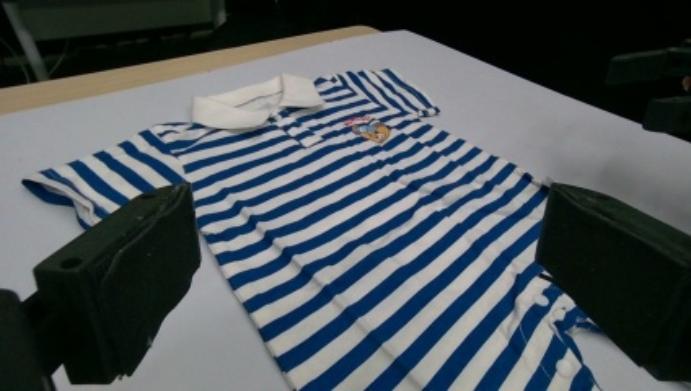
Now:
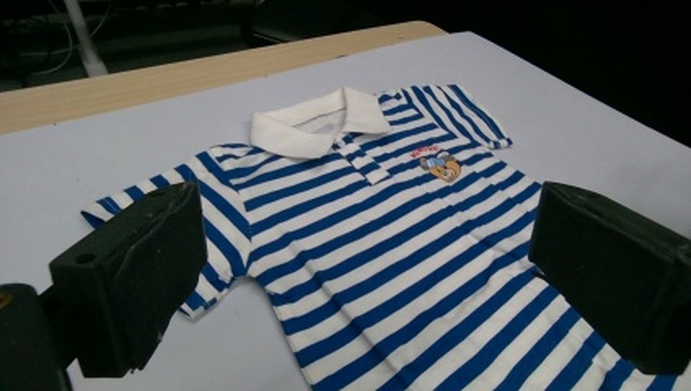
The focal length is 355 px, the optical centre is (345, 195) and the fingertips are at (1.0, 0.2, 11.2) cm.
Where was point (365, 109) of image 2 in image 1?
[301, 90]
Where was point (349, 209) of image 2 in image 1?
[284, 167]
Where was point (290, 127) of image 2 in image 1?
[230, 107]
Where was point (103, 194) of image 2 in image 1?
[46, 166]
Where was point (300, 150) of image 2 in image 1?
[238, 123]
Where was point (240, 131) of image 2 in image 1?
[183, 113]
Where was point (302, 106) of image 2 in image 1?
[242, 90]
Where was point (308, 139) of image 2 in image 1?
[246, 114]
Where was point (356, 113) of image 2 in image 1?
[292, 93]
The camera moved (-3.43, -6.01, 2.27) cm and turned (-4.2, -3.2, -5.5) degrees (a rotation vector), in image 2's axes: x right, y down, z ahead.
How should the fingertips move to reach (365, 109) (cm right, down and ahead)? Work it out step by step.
Same point in image 1: (301, 90)
Lens distortion: small
Without the rotation = (301, 90) rotated by (4.2, 3.2, 5.5) degrees = (332, 59)
Shift in y = 59 - 109 = -50 px
Pixels from centre = 59 - 195 = -136 px
Depth = (focal length × move down - pixels from centre × move ahead) / shift = (355 × (-6.01) - (-136) × 2.27) / (-50) = (-2133.55 - (-308.72)) / (-50) = -1824.83 / (-50) = 36.5 cm
Right of the camera = (x - centre x) × depth / focal length = (365 - 345) × 36.5 / 355 = 2.1 cm
Down from the camera = (y - centre y) × depth / focal length = (109 - 195) × 36.5 / 355 = -8.8 cm
Offset = (right, down, depth) - fingertips = (2.1, -8.8, 36.5) - (1.0, 0.2, 11.2) = (1.1, -9.0, 25.3) cm
If I closed now, would that point be between the fingertips? no
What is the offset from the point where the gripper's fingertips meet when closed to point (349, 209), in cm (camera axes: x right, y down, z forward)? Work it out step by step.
Same point in image 1: (284, 167)
Lens distortion: small
Without the rotation = (284, 167) rotated by (4.2, 3.2, 5.5) degrees = (308, 136)
Shift in y = 136 - 209 = -73 px
Pixels from centre = 136 - 195 = -59 px
Depth = (focal length × move down - pixels from centre × move ahead) / shift = (355 × (-6.01) - (-59) × 2.27) / (-73) = (-2133.55 - (-133.93)) / (-73) = -1999.62 / (-73) = 27.4 cm
Right of the camera = (x - centre x) × depth / focal length = (349 - 345) × 27.4 / 355 = 0.3 cm
Down from the camera = (y - centre y) × depth / focal length = (209 - 195) × 27.4 / 355 = 1.1 cm
Offset = (right, down, depth) - fingertips = (0.3, 1.1, 27.4) - (1.0, 0.2, 11.2) = (-0.7, 0.9, 16.2) cm
If I closed now, would that point be between the fingertips? no
